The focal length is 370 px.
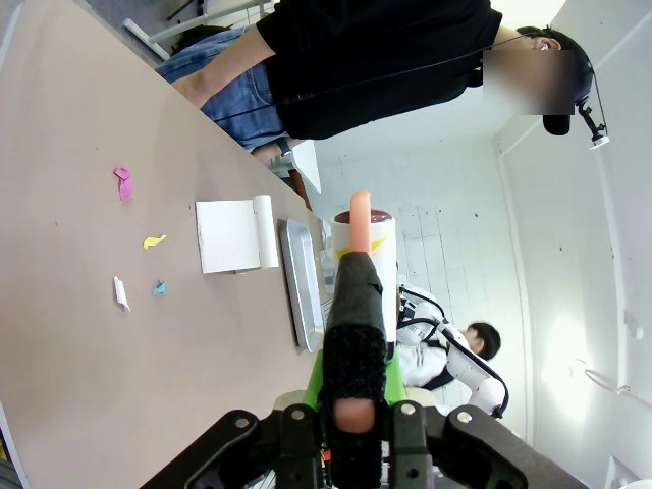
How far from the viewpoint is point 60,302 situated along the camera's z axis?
236 millimetres

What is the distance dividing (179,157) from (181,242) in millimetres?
120

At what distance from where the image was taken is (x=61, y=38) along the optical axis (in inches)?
9.28

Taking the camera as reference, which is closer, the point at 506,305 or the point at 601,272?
the point at 601,272

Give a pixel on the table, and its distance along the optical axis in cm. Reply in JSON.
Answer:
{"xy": [61, 357], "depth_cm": 22.6}

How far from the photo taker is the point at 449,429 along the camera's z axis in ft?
0.282

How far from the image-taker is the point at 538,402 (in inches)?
131.73

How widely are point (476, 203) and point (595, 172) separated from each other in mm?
2012

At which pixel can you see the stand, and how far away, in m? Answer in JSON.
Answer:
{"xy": [229, 237], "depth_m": 0.515}

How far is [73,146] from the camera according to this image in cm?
26.5

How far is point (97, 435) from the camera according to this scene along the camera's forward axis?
0.239 m

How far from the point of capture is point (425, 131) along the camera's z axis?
400.2 centimetres

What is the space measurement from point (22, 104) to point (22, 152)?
0.040 m

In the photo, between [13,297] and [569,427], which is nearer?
[13,297]

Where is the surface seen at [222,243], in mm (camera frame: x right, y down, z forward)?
(-148, -9, 510)

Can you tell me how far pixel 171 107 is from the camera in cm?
45.6

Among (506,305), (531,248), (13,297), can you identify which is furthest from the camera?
(506,305)

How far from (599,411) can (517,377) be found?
5.647 ft

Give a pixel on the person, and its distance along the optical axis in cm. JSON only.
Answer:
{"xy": [357, 61], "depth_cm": 67.4}

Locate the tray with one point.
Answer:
(301, 286)

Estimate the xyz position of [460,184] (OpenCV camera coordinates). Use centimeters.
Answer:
(156.8, -76.8, 410.9)
